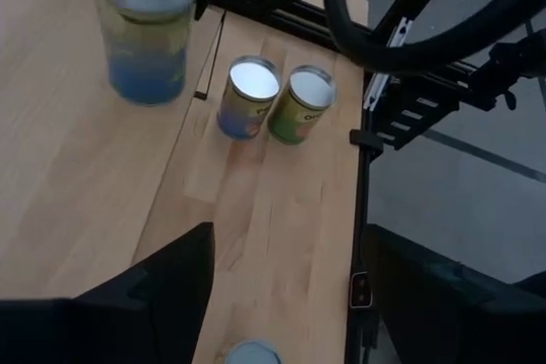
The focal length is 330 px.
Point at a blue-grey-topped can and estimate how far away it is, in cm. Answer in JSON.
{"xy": [144, 24], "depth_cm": 21.9}
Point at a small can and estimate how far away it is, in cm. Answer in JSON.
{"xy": [252, 91], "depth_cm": 39.7}
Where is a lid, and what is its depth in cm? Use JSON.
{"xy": [254, 348], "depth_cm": 32.9}
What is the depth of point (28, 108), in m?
0.259
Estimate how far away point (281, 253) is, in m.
0.430
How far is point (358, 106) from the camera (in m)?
0.570
